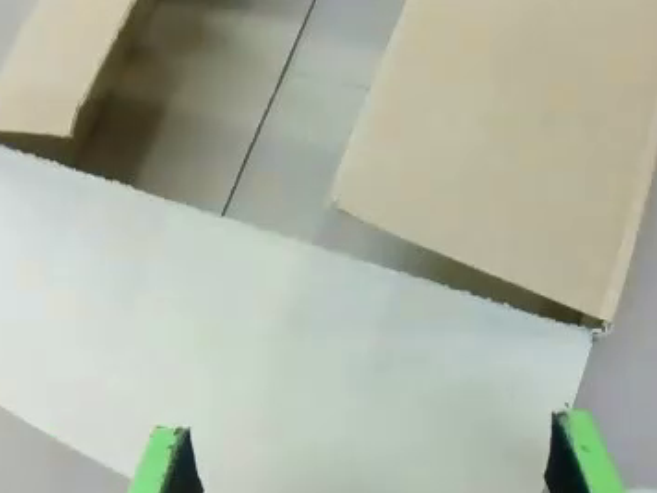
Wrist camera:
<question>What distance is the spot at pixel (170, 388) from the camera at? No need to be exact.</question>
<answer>Roughly 11 inches.</answer>
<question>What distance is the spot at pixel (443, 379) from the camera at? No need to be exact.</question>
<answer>Roughly 10 inches.</answer>
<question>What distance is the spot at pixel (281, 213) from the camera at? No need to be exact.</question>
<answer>Roughly 16 inches.</answer>
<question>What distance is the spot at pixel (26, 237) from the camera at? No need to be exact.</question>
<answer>Roughly 13 inches.</answer>
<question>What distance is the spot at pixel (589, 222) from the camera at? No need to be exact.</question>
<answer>Roughly 10 inches.</answer>
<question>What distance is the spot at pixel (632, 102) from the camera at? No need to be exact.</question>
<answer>Roughly 10 inches.</answer>
